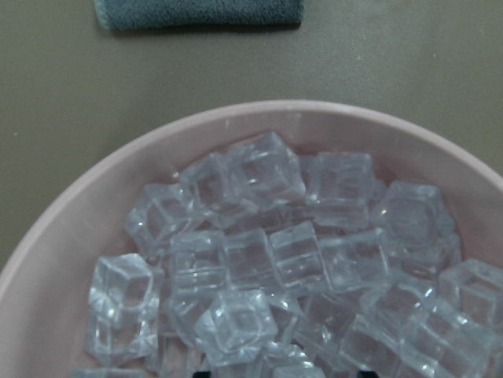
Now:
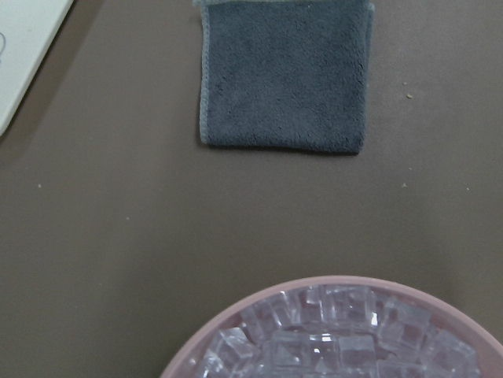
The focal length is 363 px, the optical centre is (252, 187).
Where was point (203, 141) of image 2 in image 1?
[103, 23]
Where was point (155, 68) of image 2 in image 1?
out of view
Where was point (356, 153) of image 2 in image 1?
[297, 25]
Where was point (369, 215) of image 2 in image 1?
[320, 97]
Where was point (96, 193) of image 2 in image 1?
out of view
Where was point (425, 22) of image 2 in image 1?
out of view
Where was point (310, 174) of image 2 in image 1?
[244, 55]
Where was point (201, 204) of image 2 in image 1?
[109, 105]
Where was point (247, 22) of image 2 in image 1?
out of view
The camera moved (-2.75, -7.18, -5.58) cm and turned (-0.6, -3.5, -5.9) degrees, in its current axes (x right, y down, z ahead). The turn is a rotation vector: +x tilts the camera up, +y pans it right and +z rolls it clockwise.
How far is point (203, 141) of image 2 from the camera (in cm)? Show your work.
In image 1: (103, 23)
Lens distortion: small
Without the rotation = (103, 23) rotated by (0.6, 3.5, 5.9) degrees = (145, 9)
Disparity in y = 9 - 141 = -132 px
Pixels from centre = 9 - 187 = -178 px
Depth = (focal length * move down - pixels from centre * move ahead) / disparity = (363 * (-7.18) - (-178) * (-5.58)) / (-132) = (-2606.34 - 993.24) / (-132) = -3599.58 / (-132) = 27.3 cm
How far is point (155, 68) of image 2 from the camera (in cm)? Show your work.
In image 1: out of view, so can't triangulate
Depth ≈ 28.7 cm
